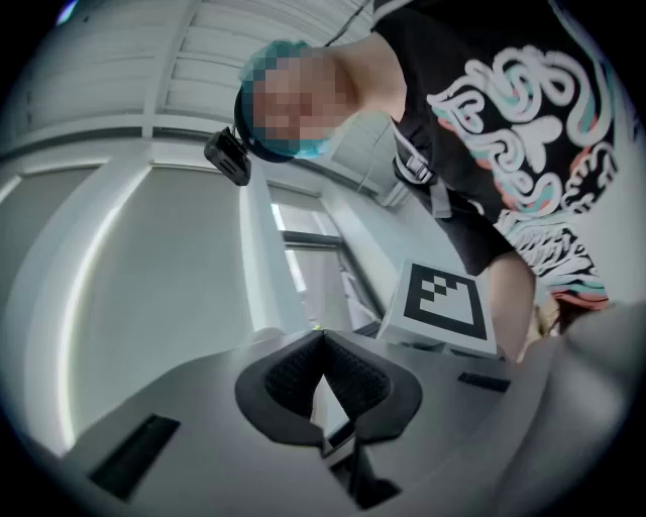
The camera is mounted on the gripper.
Point 206,350 vs point 224,198: is the first one nearer the camera? Answer yes or no.
Answer:
yes
If you stretched a string from point 224,198 straight to point 375,272, how long would it be? Tell me briefly.
Answer:
Looks like 128.3 cm.
the depth at point 375,272? Tell me briefly.
Answer:
Its depth is about 124.3 cm.
For this image, determine the depth of point 232,323. Tell me briefly.
Answer:
About 51.4 cm from the camera.
Which is further off, point 227,287 or point 255,356? Tell me briefly.
Answer:
That's point 227,287.
How far does point 355,257 lie from the point of view of this shot? Tell me briefly.
Answer:
I'd say 139.2 cm.
